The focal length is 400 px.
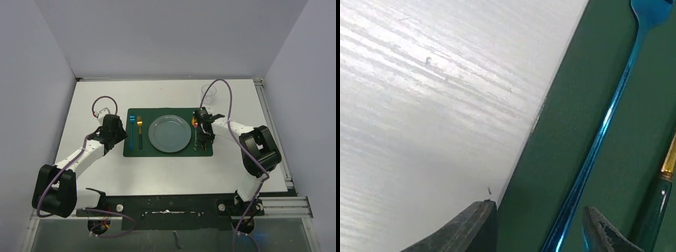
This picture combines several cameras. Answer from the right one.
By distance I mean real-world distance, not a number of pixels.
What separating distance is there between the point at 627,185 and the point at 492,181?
7.7cm

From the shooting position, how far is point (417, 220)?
0.200 meters

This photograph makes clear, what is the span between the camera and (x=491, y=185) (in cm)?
20.7

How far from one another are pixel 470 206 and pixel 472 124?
0.243 ft

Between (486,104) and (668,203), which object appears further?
(668,203)

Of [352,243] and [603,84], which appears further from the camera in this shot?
[603,84]

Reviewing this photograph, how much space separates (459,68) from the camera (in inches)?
7.96

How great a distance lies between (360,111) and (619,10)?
14.0cm

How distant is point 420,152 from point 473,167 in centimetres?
2.7

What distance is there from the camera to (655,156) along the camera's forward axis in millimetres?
224

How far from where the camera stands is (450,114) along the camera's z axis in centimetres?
20.2

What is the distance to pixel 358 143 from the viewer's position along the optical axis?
19.5 cm

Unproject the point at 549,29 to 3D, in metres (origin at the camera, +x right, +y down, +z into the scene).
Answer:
(0.022, -0.049, 0.210)

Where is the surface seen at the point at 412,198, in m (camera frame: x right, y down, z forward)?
(-0.047, 0.036, 0.200)

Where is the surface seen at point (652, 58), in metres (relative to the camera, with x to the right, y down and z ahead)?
(0.081, -0.037, 0.221)

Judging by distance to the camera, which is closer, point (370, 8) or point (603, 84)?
point (370, 8)

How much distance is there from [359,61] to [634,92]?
14.0 cm

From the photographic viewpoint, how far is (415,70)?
0.199 meters

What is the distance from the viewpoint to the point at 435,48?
0.200 metres

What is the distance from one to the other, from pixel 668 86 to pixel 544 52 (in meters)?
0.075

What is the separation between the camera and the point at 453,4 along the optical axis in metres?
0.201
